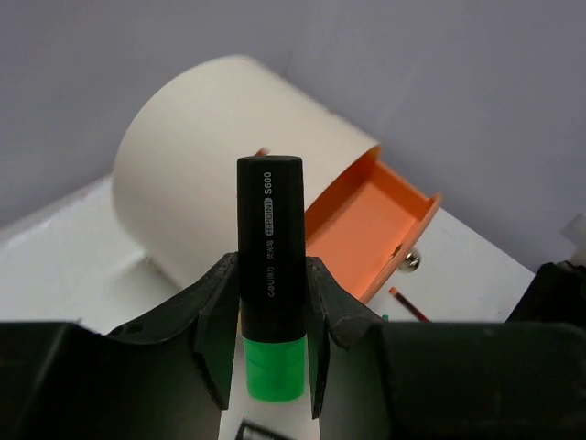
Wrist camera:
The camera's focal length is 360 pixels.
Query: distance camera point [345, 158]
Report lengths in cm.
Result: It's 29.3 cm away.
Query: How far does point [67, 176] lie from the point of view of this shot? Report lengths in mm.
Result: I'd say 470 mm.
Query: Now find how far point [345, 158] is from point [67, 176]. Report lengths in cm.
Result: roughly 38.0 cm
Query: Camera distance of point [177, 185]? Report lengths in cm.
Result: Looks like 29.6 cm.
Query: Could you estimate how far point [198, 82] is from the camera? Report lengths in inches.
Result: Estimated at 12.1 in.
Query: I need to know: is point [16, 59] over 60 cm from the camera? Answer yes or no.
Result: No
